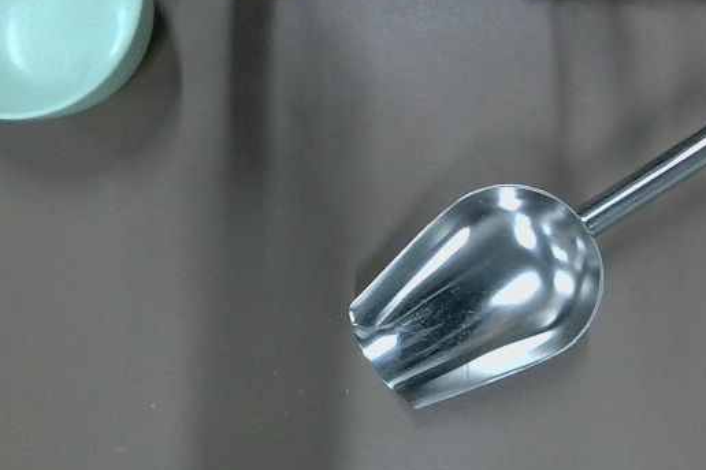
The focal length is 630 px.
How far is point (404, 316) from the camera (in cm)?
35.8
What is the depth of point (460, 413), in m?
0.37
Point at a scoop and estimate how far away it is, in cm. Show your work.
Location: (479, 294)
Endpoints: (530, 188), (588, 326)
Size in the image = √((588 − 530)² + (326 − 188)²) = 150 px
Physical size ≈ 7.9 cm
Depth = focal length × physical size ÷ size in the image = 630 × 7.9 ÷ 150 = 33.2 cm
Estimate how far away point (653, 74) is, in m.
0.38
